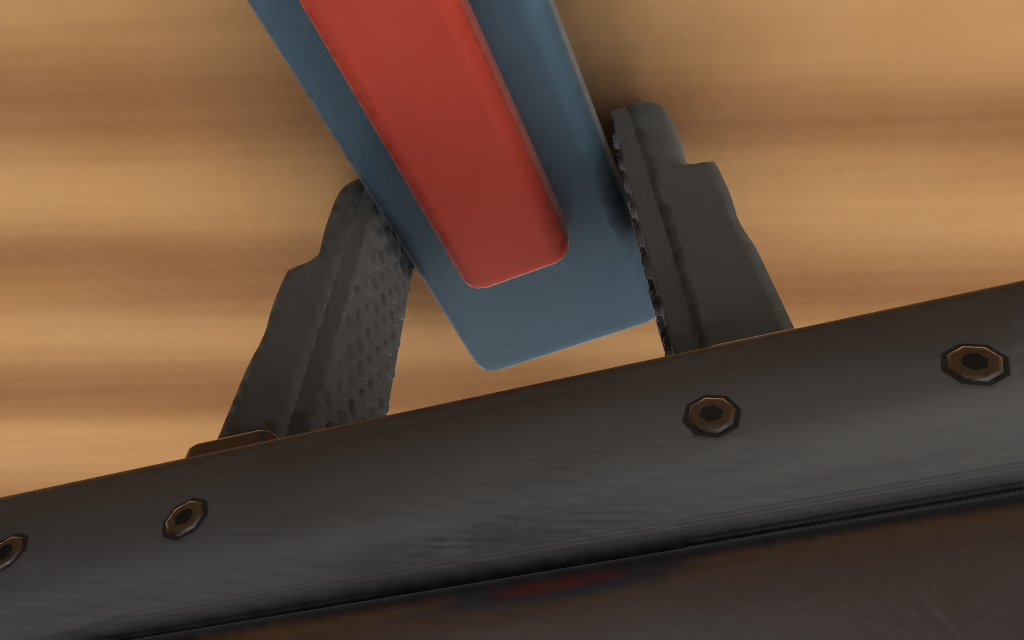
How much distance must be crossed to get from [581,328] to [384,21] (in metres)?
0.08

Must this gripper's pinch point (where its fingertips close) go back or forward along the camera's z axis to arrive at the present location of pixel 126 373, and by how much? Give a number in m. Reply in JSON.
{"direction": "forward", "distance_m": 0.043}

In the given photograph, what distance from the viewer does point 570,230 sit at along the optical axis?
142mm

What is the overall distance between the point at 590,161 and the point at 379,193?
40mm

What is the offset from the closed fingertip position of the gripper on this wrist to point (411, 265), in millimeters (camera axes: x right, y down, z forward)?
(-20, 17, 1)

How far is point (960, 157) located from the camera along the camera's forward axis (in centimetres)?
15.6

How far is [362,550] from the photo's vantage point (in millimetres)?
61

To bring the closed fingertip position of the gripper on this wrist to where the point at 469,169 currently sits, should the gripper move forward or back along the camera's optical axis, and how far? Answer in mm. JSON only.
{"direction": "back", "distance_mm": 31}

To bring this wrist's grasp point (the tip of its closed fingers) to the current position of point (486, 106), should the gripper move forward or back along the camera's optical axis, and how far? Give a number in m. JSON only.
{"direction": "back", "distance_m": 0.038}

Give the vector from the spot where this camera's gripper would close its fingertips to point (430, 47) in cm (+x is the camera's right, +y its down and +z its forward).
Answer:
(-1.1, -1.2, -4.4)

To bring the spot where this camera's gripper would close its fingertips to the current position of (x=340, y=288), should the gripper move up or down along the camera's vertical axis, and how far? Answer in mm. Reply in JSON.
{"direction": "down", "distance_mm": 23}

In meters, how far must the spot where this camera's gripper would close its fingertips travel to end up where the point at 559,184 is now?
0.02

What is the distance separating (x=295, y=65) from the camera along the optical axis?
0.12 meters

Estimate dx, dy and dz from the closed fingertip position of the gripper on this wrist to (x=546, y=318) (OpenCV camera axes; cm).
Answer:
(0.8, 2.8, 0.2)

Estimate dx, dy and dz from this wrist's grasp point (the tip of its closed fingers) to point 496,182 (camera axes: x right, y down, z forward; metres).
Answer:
(-0.002, 0.005, -0.030)

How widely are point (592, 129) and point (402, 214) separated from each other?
3.9 centimetres

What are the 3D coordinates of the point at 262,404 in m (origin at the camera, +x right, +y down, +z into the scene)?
(-0.035, 0.012, 0.101)

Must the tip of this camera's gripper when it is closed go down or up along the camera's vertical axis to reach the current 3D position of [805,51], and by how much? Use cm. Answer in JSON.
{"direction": "up", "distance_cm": 2.4}

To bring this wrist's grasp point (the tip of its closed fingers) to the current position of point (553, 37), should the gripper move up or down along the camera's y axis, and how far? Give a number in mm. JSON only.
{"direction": "up", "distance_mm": 18}

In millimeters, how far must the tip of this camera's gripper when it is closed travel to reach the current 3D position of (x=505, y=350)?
36
